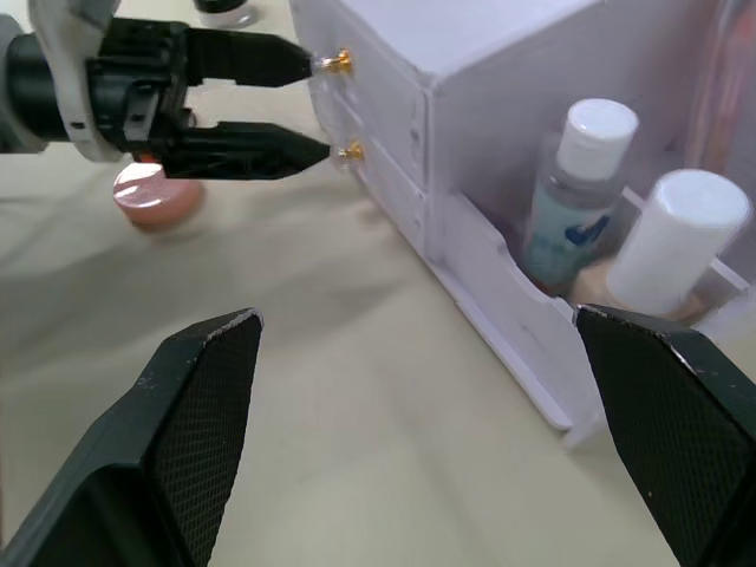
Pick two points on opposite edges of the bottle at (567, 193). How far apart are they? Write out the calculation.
Real span ≈ 2.9 cm
Endpoints: (536, 186), (614, 205)
Span in pixels = √((614 − 536)² + (205 − 186)²) = 80 px
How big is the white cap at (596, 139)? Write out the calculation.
Real span ≈ 2.7 cm
Endpoints: (583, 180), (609, 100)
Span in pixels = √((609 − 583)² + (180 − 100)²) = 84 px
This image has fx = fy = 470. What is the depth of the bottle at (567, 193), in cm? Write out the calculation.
Depth = focal length × real span / span in pixels = 470 × 2.9 / 80 = 17.0 cm
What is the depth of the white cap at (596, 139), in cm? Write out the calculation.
Depth = focal length × real span / span in pixels = 470 × 2.7 / 84 = 15.1 cm
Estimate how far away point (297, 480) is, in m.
0.202
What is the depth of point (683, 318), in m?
0.150
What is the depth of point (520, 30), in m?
0.164
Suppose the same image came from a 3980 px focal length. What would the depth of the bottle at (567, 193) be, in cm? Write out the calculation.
Depth = focal length × real span / span in pixels = 3980 × 2.9 / 80 = 144.3 cm
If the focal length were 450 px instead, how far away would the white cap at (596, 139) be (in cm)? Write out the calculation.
Depth = focal length × real span / span in pixels = 450 × 2.7 / 84 = 14.5 cm
